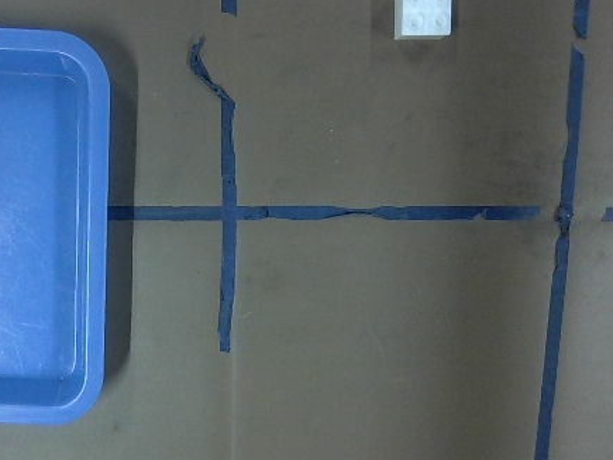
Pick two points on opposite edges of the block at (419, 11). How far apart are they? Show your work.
True span ≈ 3.5 cm
Edge pixels: (395, 11), (450, 11)
Span in the image = 450 - 395 = 55 px
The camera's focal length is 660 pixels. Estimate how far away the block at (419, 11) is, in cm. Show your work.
Distance = focal length × true span / span in the image = 660 × 3.5 / 55 = 42.0 cm
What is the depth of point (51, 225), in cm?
46.4
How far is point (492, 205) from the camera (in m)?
0.462
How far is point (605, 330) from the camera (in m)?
0.477
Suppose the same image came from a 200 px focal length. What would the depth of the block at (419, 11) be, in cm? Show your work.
Distance = focal length × true span / span in the image = 200 × 3.5 / 55 = 12.7 cm
